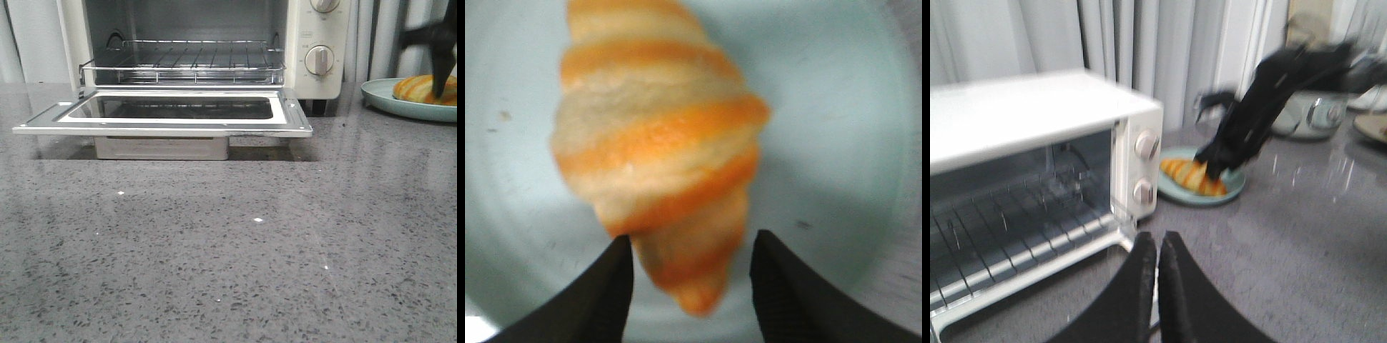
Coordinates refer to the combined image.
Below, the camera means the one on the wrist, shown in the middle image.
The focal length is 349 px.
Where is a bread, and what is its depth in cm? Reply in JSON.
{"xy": [653, 154], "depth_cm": 11.7}
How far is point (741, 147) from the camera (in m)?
0.13
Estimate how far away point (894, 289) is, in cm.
16.8
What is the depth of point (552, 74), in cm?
15.7
